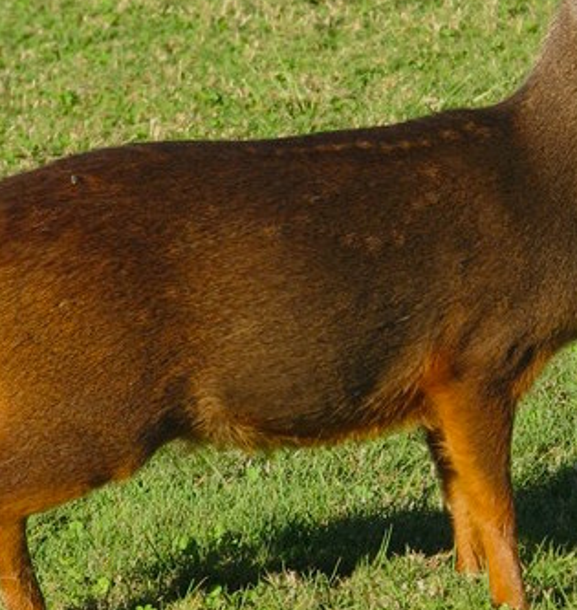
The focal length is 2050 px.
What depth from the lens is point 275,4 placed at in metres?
9.78

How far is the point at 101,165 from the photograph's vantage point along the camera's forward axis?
15.7 ft

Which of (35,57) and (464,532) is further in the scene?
(35,57)

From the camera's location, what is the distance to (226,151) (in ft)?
16.0

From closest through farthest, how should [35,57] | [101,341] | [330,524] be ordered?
[101,341], [330,524], [35,57]

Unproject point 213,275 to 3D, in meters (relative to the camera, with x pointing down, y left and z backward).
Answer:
(-0.07, 0.17, -4.66)

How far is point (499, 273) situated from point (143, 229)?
2.95ft

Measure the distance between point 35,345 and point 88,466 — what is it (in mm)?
297

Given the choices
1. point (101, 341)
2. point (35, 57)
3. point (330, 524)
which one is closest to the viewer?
point (101, 341)

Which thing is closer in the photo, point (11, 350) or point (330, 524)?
point (11, 350)

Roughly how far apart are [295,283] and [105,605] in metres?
1.12

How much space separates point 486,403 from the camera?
4993 millimetres

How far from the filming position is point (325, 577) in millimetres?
5276

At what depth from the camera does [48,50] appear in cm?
957

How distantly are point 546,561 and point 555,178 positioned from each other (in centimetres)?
100

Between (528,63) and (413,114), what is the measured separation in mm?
759

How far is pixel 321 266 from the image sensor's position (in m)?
4.75

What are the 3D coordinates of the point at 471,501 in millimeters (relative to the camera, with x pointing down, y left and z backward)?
(484, -453, -5073)

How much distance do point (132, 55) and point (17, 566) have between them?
4685 mm

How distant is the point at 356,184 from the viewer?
4869 mm

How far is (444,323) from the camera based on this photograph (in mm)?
4925

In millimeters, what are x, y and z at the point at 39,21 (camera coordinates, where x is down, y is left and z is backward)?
(-1372, 1205, -9879)

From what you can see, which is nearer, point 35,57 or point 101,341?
point 101,341
